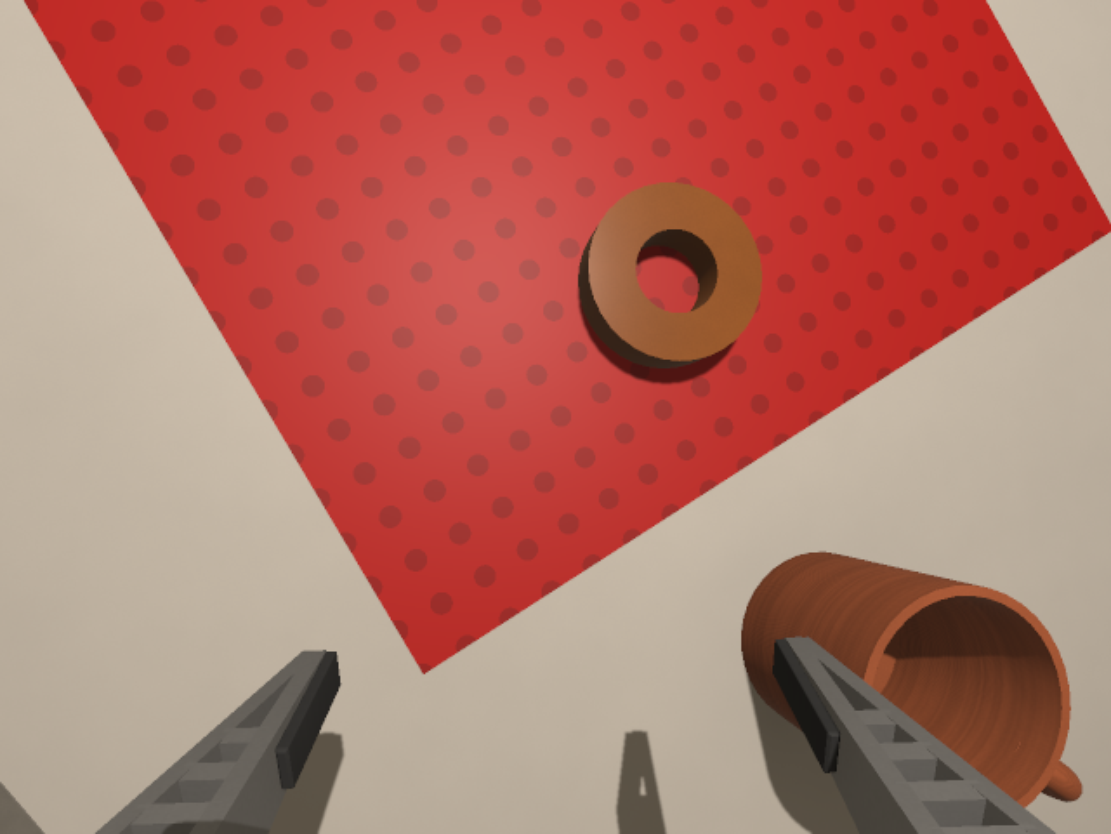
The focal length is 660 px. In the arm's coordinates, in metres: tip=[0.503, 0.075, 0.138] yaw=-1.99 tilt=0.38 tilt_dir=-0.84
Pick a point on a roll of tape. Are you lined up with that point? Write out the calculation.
Roll of tape: at (709, 256)
Spot straight below the gripper: (504, 570)
Offset right in the image: about 0.079 m
Offset up in the image: about 0.117 m
Image right, in the arm's axes = (cos(yaw), sin(yaw)) = (cos(-1.99), sin(-1.99)) = (-0.407, -0.913)
Image up, in the arm's axes = (-sin(yaw), cos(yaw)) = (0.913, -0.407)
Move = offset right * image right + offset up * image up = 0.079 * (-0.407, -0.913) + 0.117 * (0.913, -0.407) = (0.075, -0.120) m
New position = tip + move = (0.503, 0.075) + (0.075, -0.120) = (0.578, -0.045) m
Length of the move = sqrt(0.075^2 + (-0.120)^2) = 0.142 m
Lined up (within 0.02 m)? 0.142 >= 0.02, so no
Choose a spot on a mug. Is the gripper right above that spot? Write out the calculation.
Mug: at (931, 662)
Spot straight below the gripper: (504, 570)
Offset right in the image: about 0.157 m
Offset up in the image: about -0.038 m
Image right, in the arm's axes = (cos(yaw), sin(yaw)) = (cos(-1.99), sin(-1.99)) = (-0.407, -0.913)
Image up, in the arm's axes = (-sin(yaw), cos(yaw)) = (0.913, -0.407)
Move = offset right * image right + offset up * image up = 0.157 * (-0.407, -0.913) + (-0.038) * (0.913, -0.407) = (-0.099, -0.128) m
New position = tip + move = (0.503, 0.075) + (-0.099, -0.128) = (0.404, -0.053) m
Length of the move = sqrt((-0.099)^2 + (-0.128)^2) = 0.162 m
Lined up (within 0.02 m)? 0.162 >= 0.02, so no
